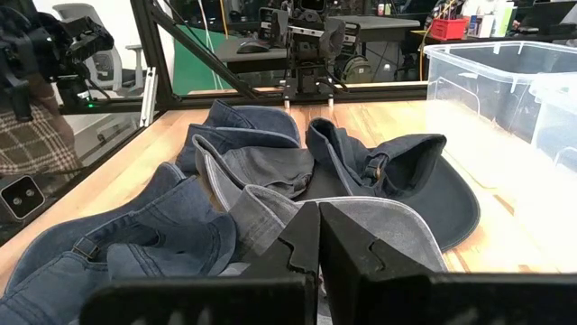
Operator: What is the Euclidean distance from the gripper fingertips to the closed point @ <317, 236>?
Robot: Estimated at 3.4 centimeters.
